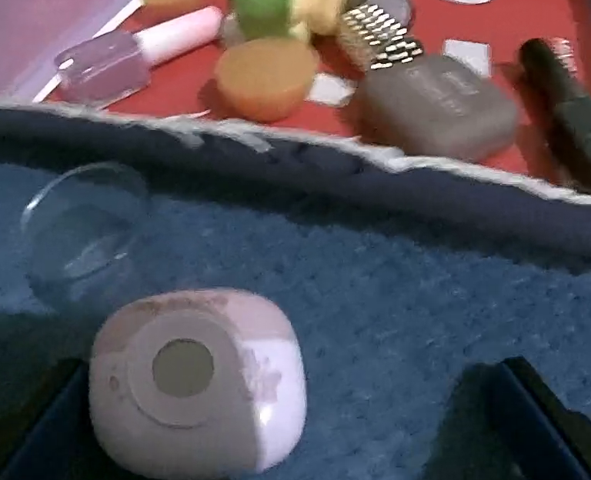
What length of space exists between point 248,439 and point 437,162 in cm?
7.4

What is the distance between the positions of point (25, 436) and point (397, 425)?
0.277 ft

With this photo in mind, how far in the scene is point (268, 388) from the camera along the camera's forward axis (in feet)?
0.303

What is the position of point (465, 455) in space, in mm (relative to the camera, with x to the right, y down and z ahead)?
(42, 53, 103)

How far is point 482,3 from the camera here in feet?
0.719

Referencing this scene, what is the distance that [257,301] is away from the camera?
10.6cm

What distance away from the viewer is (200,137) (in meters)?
0.120

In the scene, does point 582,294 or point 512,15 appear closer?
point 582,294

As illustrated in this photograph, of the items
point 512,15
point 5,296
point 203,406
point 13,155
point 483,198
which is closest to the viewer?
point 203,406

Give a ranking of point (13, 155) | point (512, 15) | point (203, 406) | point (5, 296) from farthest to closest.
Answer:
point (512, 15) → point (13, 155) → point (5, 296) → point (203, 406)

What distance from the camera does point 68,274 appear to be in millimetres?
140

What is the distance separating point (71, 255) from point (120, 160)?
4.2 centimetres

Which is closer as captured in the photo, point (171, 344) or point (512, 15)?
point (171, 344)

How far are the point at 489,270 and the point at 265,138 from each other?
0.076 meters

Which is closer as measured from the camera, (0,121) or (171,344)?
(171,344)

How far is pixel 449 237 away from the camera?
139 mm

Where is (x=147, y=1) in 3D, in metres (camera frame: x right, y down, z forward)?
(-0.078, -0.125, 0.216)

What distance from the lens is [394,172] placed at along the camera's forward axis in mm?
113

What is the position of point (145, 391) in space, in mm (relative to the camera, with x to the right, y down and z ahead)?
(-31, 31, 90)

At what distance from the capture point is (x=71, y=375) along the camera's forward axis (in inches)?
3.79

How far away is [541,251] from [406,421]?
0.069m

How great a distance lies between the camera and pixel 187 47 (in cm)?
19.7
